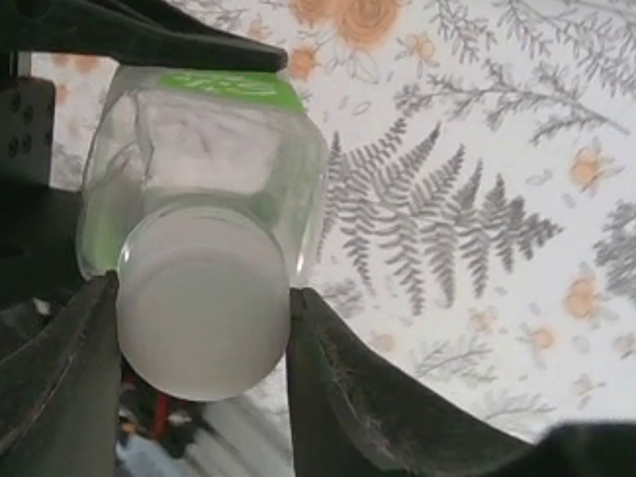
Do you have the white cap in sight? Yes.
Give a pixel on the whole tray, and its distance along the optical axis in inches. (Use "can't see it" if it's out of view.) can't see it
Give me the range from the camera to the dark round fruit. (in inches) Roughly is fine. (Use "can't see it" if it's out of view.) can't see it
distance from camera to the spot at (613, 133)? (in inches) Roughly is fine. Estimated at 14 inches.
